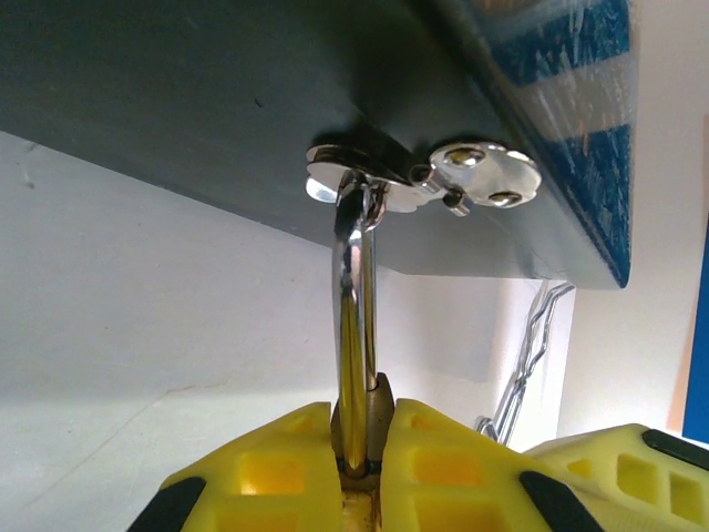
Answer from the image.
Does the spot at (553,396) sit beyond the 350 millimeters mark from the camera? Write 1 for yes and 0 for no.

1

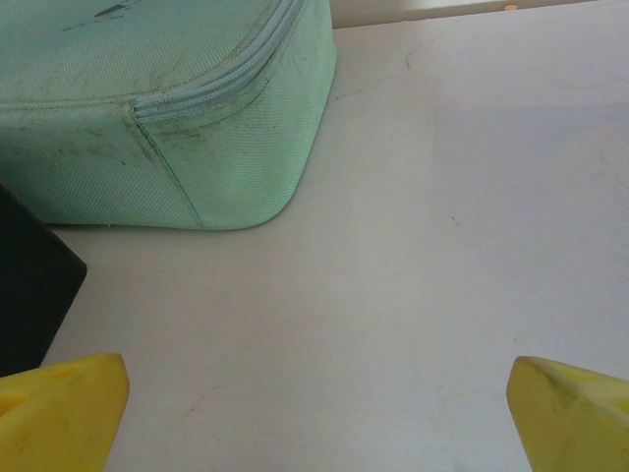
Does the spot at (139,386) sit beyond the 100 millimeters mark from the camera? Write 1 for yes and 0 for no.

1

